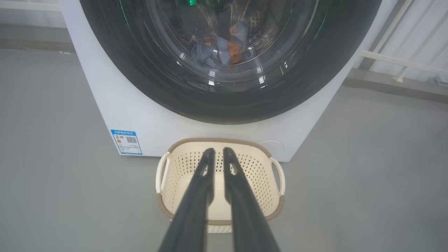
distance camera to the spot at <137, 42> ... 30.4 cm
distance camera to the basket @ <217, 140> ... 49.4 cm
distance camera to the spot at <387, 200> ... 56.9 cm
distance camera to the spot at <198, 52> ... 40.4 cm
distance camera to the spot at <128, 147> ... 50.9 cm
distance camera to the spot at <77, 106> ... 67.8 cm
